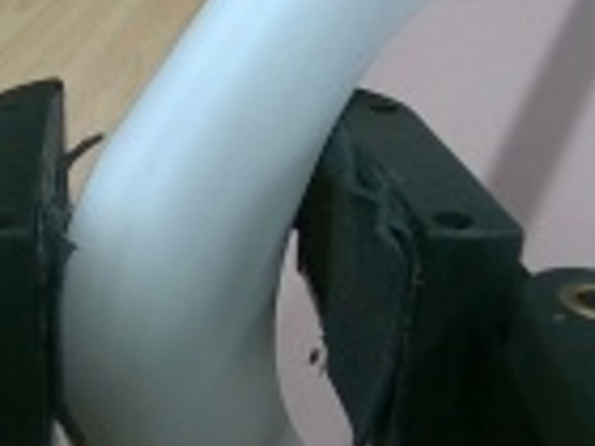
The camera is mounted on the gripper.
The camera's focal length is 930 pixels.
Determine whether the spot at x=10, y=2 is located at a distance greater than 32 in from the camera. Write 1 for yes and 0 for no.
0
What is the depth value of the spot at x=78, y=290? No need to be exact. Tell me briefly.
4 in or so.
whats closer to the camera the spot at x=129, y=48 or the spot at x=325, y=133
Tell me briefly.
It's the spot at x=325, y=133.
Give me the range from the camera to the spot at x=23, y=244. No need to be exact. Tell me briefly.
The spot at x=23, y=244 sits about 3 in away.
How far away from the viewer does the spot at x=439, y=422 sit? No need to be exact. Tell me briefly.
It's 4 in away.
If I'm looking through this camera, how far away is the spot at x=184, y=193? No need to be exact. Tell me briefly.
Estimated at 4 in.
